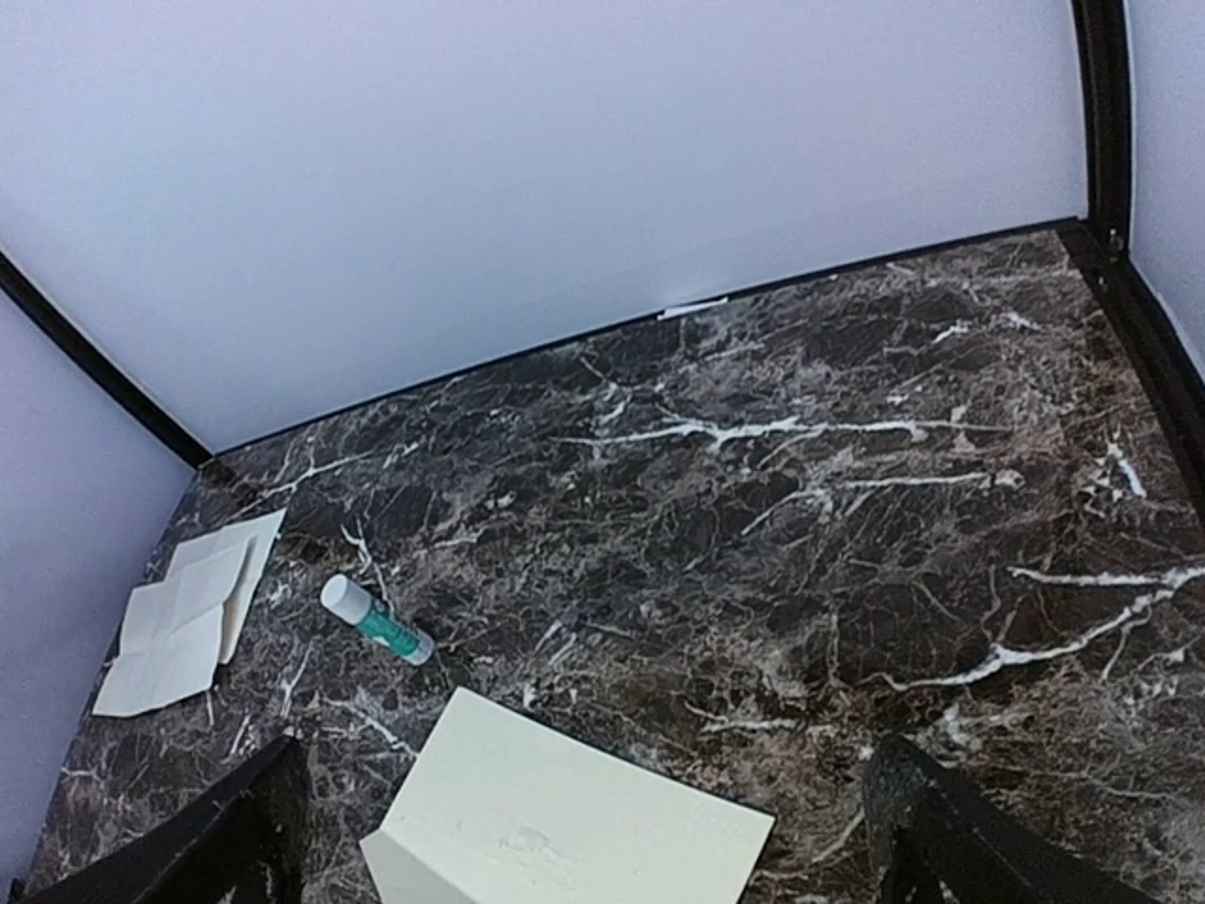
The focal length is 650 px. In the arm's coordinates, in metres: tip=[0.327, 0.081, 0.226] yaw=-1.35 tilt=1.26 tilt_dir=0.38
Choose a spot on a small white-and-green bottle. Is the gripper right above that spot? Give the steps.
Small white-and-green bottle: pixel (345, 597)
Going straight down, the gripper lands at: (803, 878)
Error right in the image: about -0.232 m
Error up in the image: about 0.168 m
Image right, in the arm's axes = (cos(yaw), sin(yaw)) = (cos(-1.35), sin(-1.35)) = (0.219, -0.976)
Image up, in the arm's axes = (-sin(yaw), cos(yaw)) = (0.976, 0.219)
Move = error right * image right + error up * image up = -0.232 * (0.219, -0.976) + 0.168 * (0.976, 0.219) = (0.113, 0.263) m
New position = tip + move = (0.327, 0.081) + (0.113, 0.263) = (0.440, 0.344) m
Distance to move = sqrt(0.113^2 + 0.263^2) = 0.286 m
Lined up (within 0.02 m)? 0.286 >= 0.02, so no
